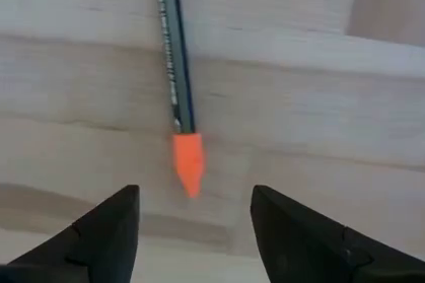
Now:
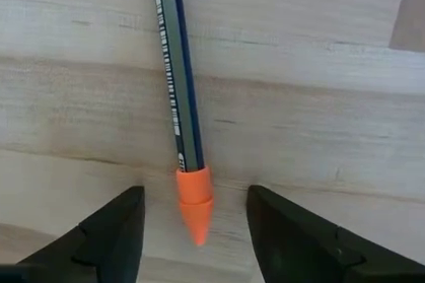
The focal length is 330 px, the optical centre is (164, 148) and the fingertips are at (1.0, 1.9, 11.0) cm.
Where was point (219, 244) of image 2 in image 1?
[209, 202]
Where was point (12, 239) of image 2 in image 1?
[25, 199]
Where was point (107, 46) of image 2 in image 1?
[112, 29]
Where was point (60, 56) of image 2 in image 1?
[72, 37]
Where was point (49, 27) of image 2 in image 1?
[62, 12]
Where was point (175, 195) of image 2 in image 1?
[171, 157]
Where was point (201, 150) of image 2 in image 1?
[194, 117]
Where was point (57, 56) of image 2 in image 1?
[69, 37]
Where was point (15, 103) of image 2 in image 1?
[32, 77]
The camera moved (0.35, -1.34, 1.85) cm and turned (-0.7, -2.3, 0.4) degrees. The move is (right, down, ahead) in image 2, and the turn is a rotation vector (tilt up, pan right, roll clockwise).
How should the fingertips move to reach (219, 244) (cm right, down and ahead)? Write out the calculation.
Match in image 1: (209, 202)
Lens distortion: small
Without the rotation = (209, 202) rotated by (0.7, 2.3, -0.4) degrees = (223, 198)
Parallax in y = 198 - 244 = -46 px
Pixels from centre = 198 - 148 = 50 px
Depth = (focal length * move down - pixels from centre * move ahead) / parallax = (330 * (-1.34) - 50 * 1.85) / (-46) = (-442.2 - 92.5) / (-46) = -534.7 / (-46) = 11.6 cm
Right of the camera = (x - centre x) * depth / focal length = (219 - 164) * 11.6 / 330 = 1.9 cm
Down from the camera = (y - centre y) * depth / focal length = (244 - 148) * 11.6 / 330 = 3.4 cm
Offset = (right, down, depth) - fingertips = (1.9, 3.4, 11.6) - (1.0, 1.9, 11.0) = (0.9, 1.5, 0.6) cm
If I closed now, would that point be between the fingertips? maybe
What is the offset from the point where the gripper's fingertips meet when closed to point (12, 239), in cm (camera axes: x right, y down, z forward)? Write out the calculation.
Match in image 1: (25, 199)
Lens distortion: small
Without the rotation = (25, 199) rotated by (0.7, 2.3, -0.4) degrees = (41, 195)
Parallax in y = 195 - 239 = -44 px
Pixels from centre = 195 - 148 = 47 px
Depth = (focal length * move down - pixels from centre * move ahead) / parallax = (330 * (-1.34) - 47 * 1.85) / (-44) = (-442.2 - 86.95) / (-44) = -529.15 / (-44) = 12.0 cm
Right of the camera = (x - centre x) * depth / focal length = (12 - 164) * 12.0 / 330 = -5.5 cm
Down from the camera = (y - centre y) * depth / focal length = (239 - 148) * 12.0 / 330 = 3.3 cm
Offset = (right, down, depth) - fingertips = (-5.5, 3.3, 12.0) - (1.0, 1.9, 11.0) = (-6.5, 1.4, 1.0) cm
If I closed now, would that point be between the fingertips? no
